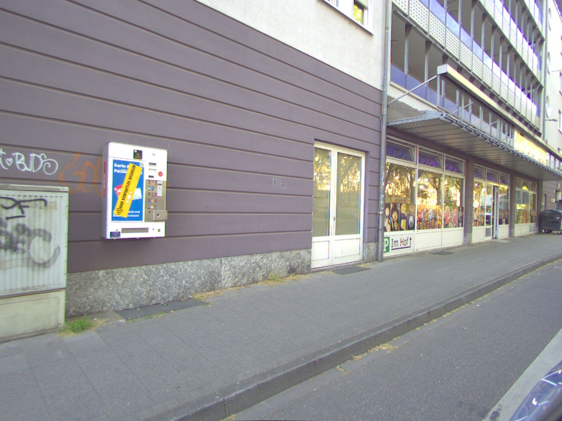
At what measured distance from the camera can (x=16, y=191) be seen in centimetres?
311

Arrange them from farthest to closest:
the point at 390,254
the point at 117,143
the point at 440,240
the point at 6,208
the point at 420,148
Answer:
the point at 440,240 > the point at 420,148 > the point at 390,254 > the point at 117,143 > the point at 6,208

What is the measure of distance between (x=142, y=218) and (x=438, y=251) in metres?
9.23

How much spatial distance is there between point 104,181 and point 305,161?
351 cm

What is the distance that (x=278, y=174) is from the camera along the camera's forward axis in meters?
5.90

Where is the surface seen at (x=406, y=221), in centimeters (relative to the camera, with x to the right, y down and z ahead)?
(339, 30, 950)

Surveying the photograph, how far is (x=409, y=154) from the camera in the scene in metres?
10.0

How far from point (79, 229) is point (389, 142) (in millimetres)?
8139

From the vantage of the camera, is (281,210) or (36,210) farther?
(281,210)

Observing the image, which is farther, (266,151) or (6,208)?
(266,151)

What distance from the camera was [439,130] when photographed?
29.8 ft

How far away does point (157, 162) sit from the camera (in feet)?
13.3

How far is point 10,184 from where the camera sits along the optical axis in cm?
307

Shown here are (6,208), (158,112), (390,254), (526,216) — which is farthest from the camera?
(526,216)

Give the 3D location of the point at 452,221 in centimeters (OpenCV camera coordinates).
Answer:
(581, 35, 1193)

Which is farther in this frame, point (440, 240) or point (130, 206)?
point (440, 240)

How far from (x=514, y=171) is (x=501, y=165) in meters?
2.67

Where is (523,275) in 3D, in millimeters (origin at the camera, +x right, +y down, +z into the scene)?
(5599, 1436, 8201)

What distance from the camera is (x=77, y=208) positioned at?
3.75 meters

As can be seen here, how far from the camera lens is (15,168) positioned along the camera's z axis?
3367mm

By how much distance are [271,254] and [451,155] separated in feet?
30.6

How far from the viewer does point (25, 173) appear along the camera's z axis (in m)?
3.42

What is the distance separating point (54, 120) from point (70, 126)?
15 cm
